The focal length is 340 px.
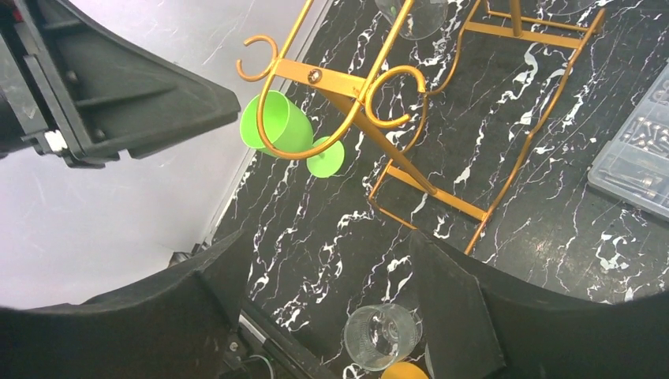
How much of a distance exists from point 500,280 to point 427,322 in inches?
1.60

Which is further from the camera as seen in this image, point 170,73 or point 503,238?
point 503,238

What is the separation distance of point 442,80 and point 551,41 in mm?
148

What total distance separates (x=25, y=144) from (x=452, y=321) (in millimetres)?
227

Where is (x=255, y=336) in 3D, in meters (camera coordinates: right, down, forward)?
(-0.137, 0.246, 0.584)

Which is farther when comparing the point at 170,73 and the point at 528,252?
the point at 528,252

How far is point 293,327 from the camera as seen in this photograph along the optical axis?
0.556m

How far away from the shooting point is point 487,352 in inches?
2.89

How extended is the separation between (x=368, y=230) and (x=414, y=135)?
16.4cm

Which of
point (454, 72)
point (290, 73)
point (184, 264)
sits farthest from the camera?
point (454, 72)

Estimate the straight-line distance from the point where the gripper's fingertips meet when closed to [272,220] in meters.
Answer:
0.488

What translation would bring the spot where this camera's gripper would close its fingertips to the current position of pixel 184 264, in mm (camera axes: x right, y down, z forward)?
(-37, 3, -48)

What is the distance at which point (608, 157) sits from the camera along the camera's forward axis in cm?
37.0

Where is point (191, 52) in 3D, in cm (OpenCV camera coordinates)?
(-24.1, -23.6, 57.0)

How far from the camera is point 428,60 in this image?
544 millimetres

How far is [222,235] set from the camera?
2.220 ft

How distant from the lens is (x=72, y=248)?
56.1 cm

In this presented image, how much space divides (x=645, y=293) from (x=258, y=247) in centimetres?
54.2

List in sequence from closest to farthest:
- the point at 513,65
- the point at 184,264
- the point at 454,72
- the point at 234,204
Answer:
1. the point at 184,264
2. the point at 513,65
3. the point at 454,72
4. the point at 234,204

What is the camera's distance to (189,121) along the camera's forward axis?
0.191m

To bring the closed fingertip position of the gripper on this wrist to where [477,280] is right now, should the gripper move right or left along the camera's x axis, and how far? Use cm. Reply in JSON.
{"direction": "right", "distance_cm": 4.4}

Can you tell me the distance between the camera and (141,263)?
673mm

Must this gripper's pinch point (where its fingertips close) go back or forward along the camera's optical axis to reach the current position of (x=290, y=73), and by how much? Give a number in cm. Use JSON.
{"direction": "forward", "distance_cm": 6.9}

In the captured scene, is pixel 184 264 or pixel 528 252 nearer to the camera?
pixel 184 264

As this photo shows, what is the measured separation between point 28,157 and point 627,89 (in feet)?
2.567

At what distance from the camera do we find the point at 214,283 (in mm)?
100

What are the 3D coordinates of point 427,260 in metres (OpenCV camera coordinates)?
(0.032, 0.024, 0.119)
